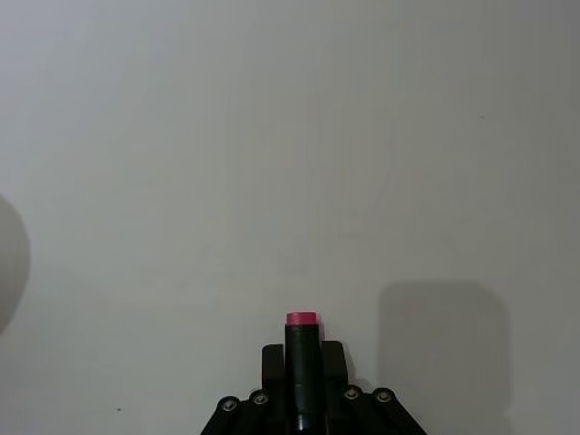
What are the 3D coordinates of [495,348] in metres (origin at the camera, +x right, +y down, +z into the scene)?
(0.084, 0.054, 0.182)

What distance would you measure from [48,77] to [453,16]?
0.189 metres

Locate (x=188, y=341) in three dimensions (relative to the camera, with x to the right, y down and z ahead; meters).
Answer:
(-0.041, 0.051, 0.185)

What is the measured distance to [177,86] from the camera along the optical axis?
206 millimetres

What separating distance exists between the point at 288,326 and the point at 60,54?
16.2 centimetres

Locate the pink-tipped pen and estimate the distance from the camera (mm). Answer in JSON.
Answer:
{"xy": [301, 350], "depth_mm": 163}

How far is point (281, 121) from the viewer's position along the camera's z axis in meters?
0.202

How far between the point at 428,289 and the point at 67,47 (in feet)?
0.643

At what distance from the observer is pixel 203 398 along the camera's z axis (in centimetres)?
18.1

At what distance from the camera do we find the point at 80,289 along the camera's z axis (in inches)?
7.48

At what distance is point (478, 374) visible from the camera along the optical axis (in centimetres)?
18.1

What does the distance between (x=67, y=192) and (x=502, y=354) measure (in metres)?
0.197

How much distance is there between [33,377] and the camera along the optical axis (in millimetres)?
184

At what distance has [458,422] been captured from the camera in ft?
0.584

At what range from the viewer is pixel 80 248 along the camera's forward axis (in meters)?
0.193
